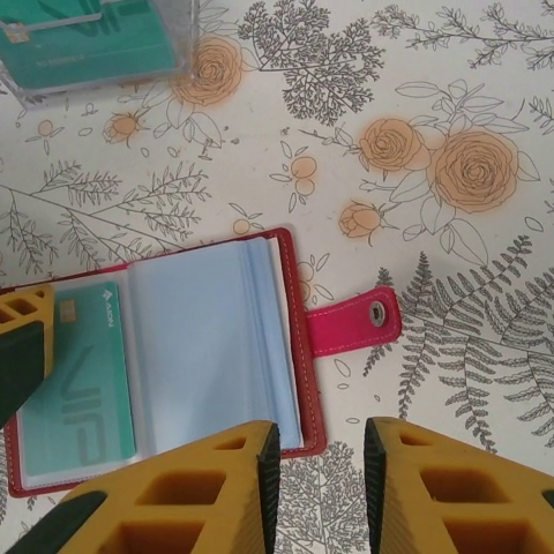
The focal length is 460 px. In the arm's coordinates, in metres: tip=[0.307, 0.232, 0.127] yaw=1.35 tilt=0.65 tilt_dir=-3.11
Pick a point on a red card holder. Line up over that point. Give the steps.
Red card holder: pixel (345, 326)
Going straight down, the gripper lands at: (371, 394)
Error right in the image ≈ -0.010 m
Error up in the image ≈ 0.031 m
Image right, in the arm's axes = (cos(yaw), sin(yaw)) = (cos(1.35), sin(1.35)) = (0.219, 0.976)
Image up, in the arm's axes = (-sin(yaw), cos(yaw)) = (-0.976, 0.219)
Move = error right × image right + error up × image up = -0.010 × (0.219, 0.976) + 0.031 × (-0.976, 0.219) = (-0.032, -0.003) m
New position = tip + move = (0.307, 0.232) + (-0.032, -0.003) = (0.275, 0.229) m
Distance to move = √((-0.032)² + (-0.003)²) = 0.032 m
Lined up already (within 0.02 m)? 0.032 ≥ 0.02, so no
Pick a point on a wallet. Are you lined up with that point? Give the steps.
Wallet: pixel (186, 345)
Going straight down, the gripper lands at: (371, 394)
Error right in the image ≈ -0.085 m
Error up in the image ≈ 0.023 m
Image right, in the arm's axes = (cos(yaw), sin(yaw)) = (cos(1.35), sin(1.35)) = (0.219, 0.976)
Image up, in the arm's axes = (-sin(yaw), cos(yaw)) = (-0.976, 0.219)
Move = error right × image right + error up × image up = -0.085 × (0.219, 0.976) + 0.023 × (-0.976, 0.219) = (-0.041, -0.078) m
New position = tip + move = (0.307, 0.232) + (-0.041, -0.078) = (0.266, 0.154) m
Distance to move = √((-0.041)² + (-0.078)²) = 0.088 m
Lined up (within 0.02 m)? 0.088 ≥ 0.02, so no
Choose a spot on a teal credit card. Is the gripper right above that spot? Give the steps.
Teal credit card: pixel (76, 418)
Going straight down, the gripper lands at: (371, 394)
Error right in the image ≈ -0.140 m
Error up in the image ≈ -0.012 m
Image right, in the arm's axes = (cos(yaw), sin(yaw)) = (cos(1.35), sin(1.35)) = (0.219, 0.976)
Image up, in the arm's axes = (-sin(yaw), cos(yaw)) = (-0.976, 0.219)
Move = error right × image right + error up × image up = -0.140 × (0.219, 0.976) + (-0.012) × (-0.976, 0.219) = (-0.019, -0.139) m
New position = tip + move = (0.307, 0.232) + (-0.019, -0.139) = (0.288, 0.093) m
Distance to move = √((-0.019)² + (-0.139)²) = 0.140 m
Lined up (within 0.02 m)? 0.140 ≥ 0.02, so no
